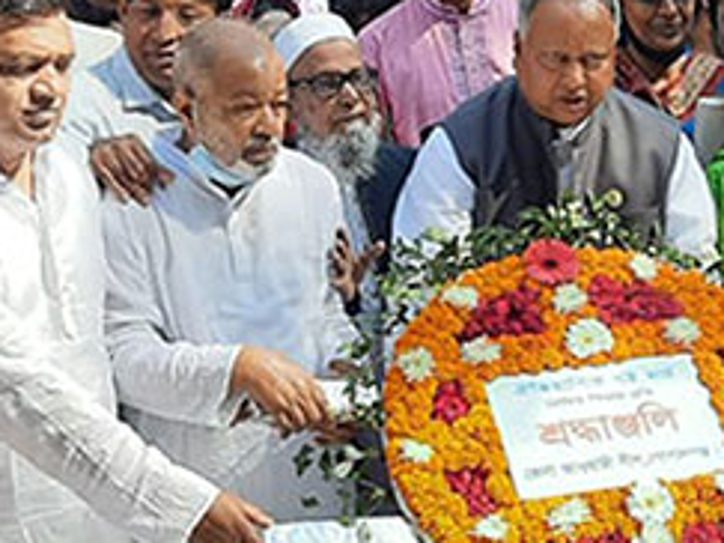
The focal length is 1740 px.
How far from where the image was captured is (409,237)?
466 centimetres

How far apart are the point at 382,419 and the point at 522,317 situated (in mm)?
431

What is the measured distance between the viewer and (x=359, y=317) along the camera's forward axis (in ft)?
15.3

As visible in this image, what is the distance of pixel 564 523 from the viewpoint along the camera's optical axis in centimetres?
411

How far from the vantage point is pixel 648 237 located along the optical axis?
15.3ft

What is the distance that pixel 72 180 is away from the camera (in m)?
4.23

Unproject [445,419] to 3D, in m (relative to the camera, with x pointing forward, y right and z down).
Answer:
(4.22, 0.20, 0.36)

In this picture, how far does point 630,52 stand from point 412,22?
3.05ft

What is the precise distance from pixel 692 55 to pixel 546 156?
5.98 ft

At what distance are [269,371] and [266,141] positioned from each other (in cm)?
58

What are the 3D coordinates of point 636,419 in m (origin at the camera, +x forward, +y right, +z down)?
(4.28, 0.68, 0.37)

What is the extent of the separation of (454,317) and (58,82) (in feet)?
3.65

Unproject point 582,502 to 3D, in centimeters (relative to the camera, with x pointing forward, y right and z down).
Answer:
(415, 53, 56)

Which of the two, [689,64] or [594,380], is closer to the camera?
[594,380]

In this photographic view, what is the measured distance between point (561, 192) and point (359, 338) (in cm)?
67

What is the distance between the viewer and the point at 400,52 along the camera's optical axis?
20.5 ft

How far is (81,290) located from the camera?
4.18 meters

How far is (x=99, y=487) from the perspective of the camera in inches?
152

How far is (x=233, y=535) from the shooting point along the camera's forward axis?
3.85 meters

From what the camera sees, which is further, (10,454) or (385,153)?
(385,153)

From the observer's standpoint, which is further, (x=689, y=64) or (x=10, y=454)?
(x=689, y=64)
